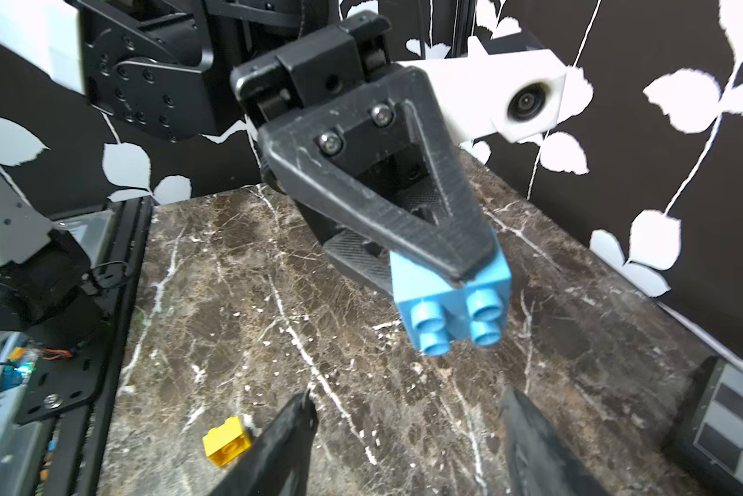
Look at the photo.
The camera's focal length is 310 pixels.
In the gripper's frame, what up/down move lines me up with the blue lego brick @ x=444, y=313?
up by 1.1 in
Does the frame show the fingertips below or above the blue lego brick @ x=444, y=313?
below
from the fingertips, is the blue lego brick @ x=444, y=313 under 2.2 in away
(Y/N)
Y
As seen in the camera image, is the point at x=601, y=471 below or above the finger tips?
below
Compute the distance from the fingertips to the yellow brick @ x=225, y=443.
about 12.1 in
